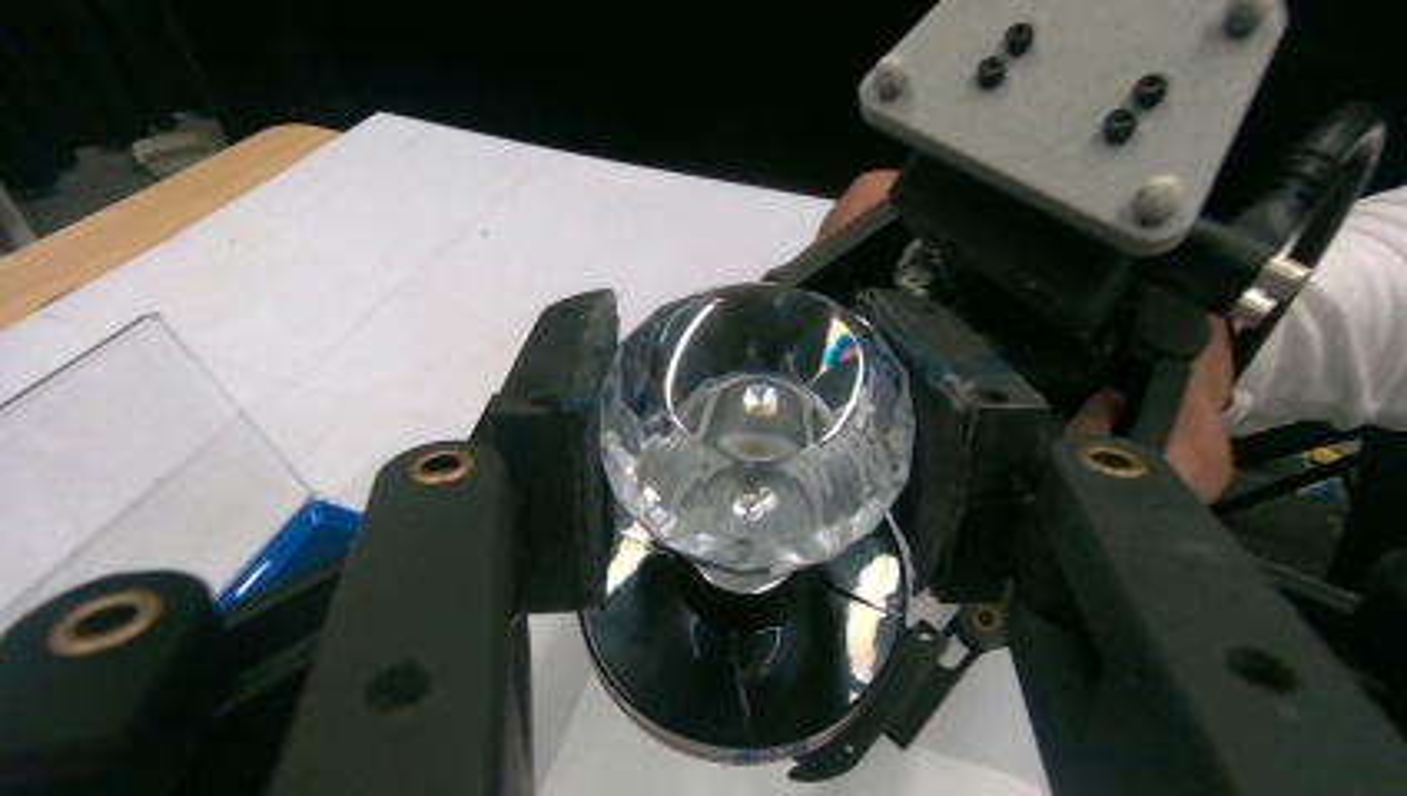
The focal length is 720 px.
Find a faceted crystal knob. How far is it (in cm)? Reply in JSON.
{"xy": [754, 389], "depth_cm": 9.4}
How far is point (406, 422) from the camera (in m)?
0.321
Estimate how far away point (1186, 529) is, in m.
0.066
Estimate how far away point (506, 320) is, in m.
0.381
